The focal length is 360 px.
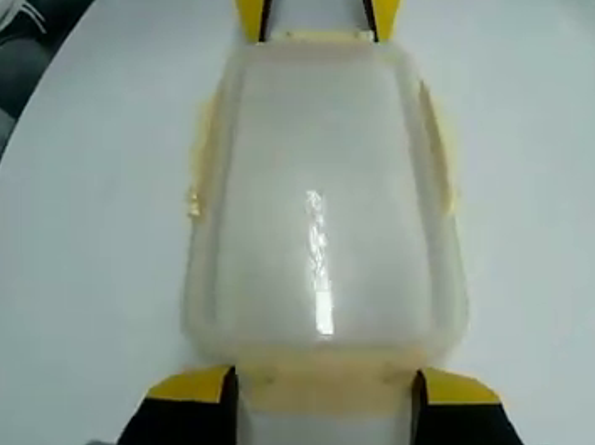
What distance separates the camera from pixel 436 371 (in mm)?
103

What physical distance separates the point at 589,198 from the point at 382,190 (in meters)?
0.130

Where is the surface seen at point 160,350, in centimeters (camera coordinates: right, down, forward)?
(-5.7, 5.4, 13.3)

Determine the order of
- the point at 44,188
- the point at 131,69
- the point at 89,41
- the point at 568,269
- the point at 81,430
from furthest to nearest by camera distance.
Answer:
the point at 89,41, the point at 131,69, the point at 44,188, the point at 568,269, the point at 81,430

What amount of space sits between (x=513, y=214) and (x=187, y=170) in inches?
6.48

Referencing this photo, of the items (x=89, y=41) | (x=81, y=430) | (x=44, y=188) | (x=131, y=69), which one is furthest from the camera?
(x=89, y=41)

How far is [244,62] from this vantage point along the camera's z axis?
19.9cm

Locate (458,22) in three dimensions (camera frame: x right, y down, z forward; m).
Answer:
(0.123, -0.154, 0.222)

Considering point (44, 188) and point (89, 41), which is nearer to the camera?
point (44, 188)

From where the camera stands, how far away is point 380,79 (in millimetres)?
190

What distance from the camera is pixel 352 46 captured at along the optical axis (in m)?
0.202

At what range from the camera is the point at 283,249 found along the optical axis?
0.493 feet

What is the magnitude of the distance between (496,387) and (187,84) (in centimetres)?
22.7

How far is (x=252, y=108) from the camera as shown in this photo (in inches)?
7.21

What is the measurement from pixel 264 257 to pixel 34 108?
0.692 feet

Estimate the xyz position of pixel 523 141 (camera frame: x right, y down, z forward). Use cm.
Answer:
(13.1, -4.5, 17.2)

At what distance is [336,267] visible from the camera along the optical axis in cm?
14.6

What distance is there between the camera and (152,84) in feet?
0.649

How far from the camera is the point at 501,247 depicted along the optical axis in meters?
0.147

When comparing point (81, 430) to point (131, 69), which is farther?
point (131, 69)

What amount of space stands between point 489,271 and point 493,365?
1.69 inches

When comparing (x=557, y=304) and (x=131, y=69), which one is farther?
(x=131, y=69)

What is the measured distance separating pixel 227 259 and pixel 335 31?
0.167 metres
